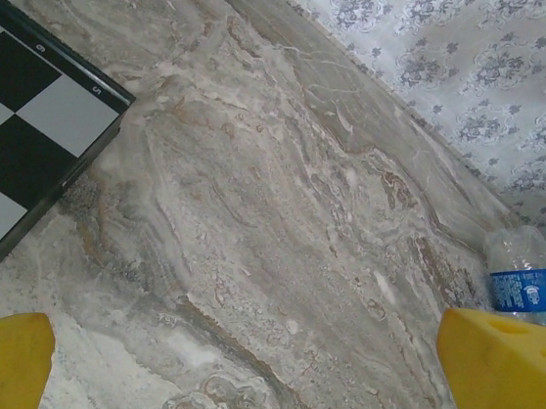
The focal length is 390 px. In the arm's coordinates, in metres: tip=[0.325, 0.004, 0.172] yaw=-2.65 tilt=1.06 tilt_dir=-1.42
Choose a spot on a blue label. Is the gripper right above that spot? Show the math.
Blue label: at (519, 290)
Spot straight below the gripper: (98, 372)
Offset right in the image ~ 0.391 m
Offset up in the image ~ 0.089 m
Image right, in the arm's axes = (cos(yaw), sin(yaw)) = (cos(-2.65), sin(-2.65)) = (-0.882, -0.472)
Image up, in the arm's axes = (-sin(yaw), cos(yaw)) = (0.472, -0.882)
Move = offset right * image right + offset up * image up = 0.391 * (-0.882, -0.472) + 0.089 * (0.472, -0.882) = (-0.303, -0.263) m
New position = tip + move = (0.325, 0.004) + (-0.303, -0.263) = (0.022, -0.259) m
Distance to move = sqrt((-0.303)**2 + (-0.263)**2) = 0.401 m
Lined up (within 0.02 m)? 0.401 >= 0.02, so no
